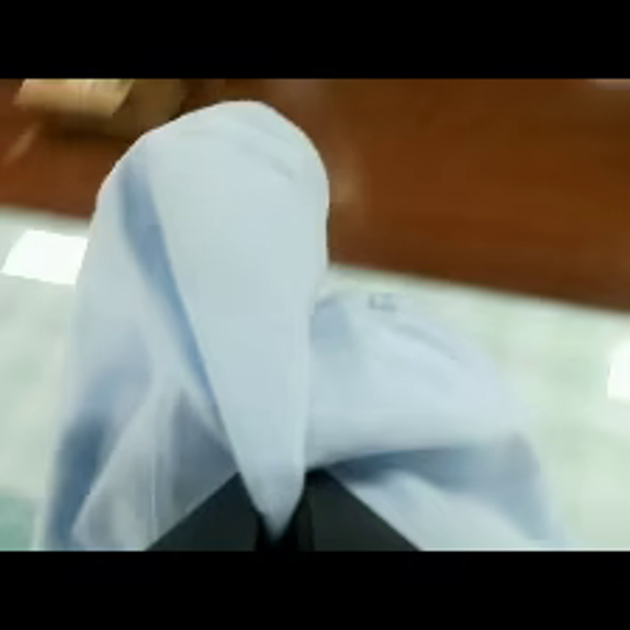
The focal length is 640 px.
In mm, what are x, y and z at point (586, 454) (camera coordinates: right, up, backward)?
(270, -89, -557)

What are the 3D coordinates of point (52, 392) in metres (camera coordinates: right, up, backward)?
(-0.240, -0.045, -0.700)

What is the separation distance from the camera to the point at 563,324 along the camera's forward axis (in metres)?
0.64

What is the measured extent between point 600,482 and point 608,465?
1.8 centimetres

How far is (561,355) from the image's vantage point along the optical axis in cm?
61.9

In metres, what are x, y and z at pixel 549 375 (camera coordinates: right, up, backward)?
(0.260, -0.023, -0.608)

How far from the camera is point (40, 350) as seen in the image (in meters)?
0.74

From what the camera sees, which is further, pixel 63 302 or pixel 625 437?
pixel 63 302

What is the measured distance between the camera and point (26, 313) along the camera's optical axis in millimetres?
774

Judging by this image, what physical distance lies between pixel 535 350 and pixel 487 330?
0.05 metres

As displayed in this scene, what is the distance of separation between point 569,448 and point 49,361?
0.54 metres

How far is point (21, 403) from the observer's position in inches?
27.52

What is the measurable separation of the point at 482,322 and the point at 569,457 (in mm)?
164

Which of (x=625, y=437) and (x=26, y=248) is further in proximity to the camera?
(x=26, y=248)

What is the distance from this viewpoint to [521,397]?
0.60m

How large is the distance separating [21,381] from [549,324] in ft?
1.85

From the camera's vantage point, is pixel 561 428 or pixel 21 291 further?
pixel 21 291

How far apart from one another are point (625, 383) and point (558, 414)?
7.0 centimetres

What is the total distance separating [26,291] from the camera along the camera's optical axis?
796 millimetres

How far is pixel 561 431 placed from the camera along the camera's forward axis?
1.881 ft

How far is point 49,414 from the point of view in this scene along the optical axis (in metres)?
0.68
